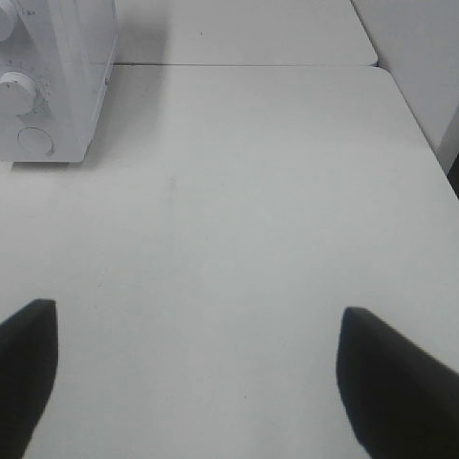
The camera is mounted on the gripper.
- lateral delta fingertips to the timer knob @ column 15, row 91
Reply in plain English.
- Taken left-right from the claw, the timer knob @ column 15, row 91 is located 0.17 m to the left.
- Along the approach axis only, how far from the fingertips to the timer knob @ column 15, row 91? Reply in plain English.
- Only counting the approach direction, the timer knob @ column 15, row 91 is forward of the fingertip plane by 0.36 m.
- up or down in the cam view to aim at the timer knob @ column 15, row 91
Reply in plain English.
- To be aimed dead at the timer knob @ column 15, row 91, I should move in my camera view up.
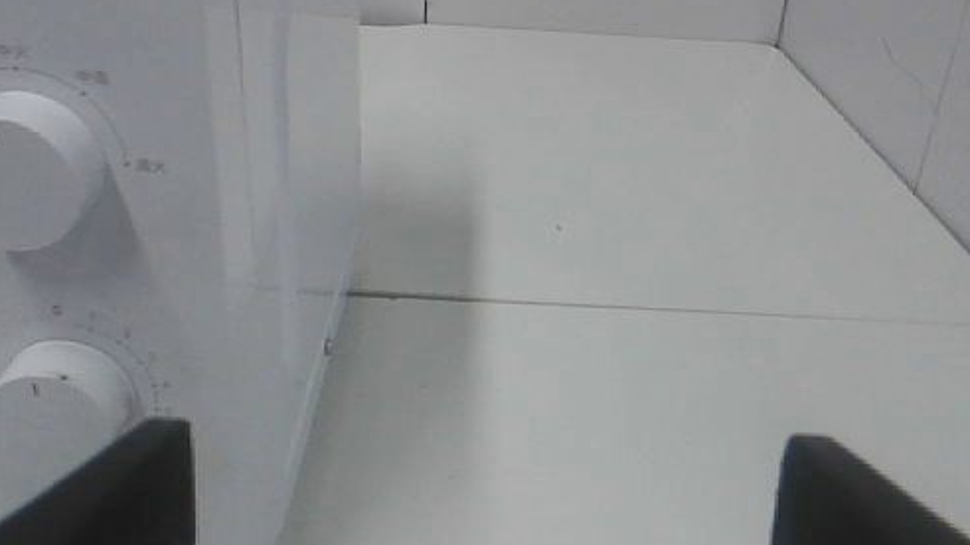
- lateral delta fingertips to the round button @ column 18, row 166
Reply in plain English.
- Taken left-right from the claw, the round button @ column 18, row 166 is located 0.11 m to the left.
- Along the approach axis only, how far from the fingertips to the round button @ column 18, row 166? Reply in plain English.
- Only counting the approach direction, the round button @ column 18, row 166 is forward of the fingertip plane by 0.13 m.
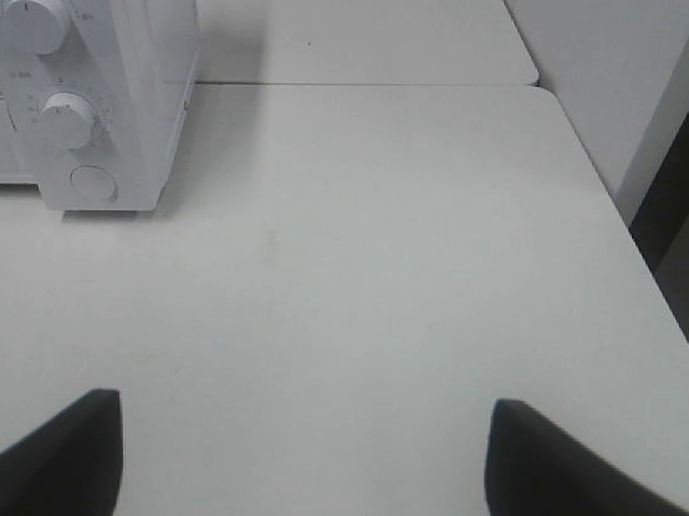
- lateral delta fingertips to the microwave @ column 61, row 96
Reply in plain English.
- Taken left-right from the claw, the microwave @ column 61, row 96 is located 0.17 m to the left.
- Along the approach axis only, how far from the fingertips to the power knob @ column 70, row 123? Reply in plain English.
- Only counting the approach direction, the power knob @ column 70, row 123 is forward of the fingertip plane by 0.36 m.
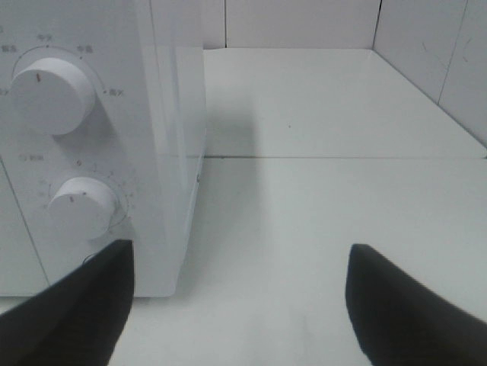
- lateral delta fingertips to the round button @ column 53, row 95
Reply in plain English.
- Taken left-right from the claw, the round button @ column 53, row 95 is located 0.09 m to the left.
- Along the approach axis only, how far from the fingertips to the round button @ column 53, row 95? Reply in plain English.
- Only counting the approach direction, the round button @ column 53, row 95 is forward of the fingertip plane by 0.09 m.
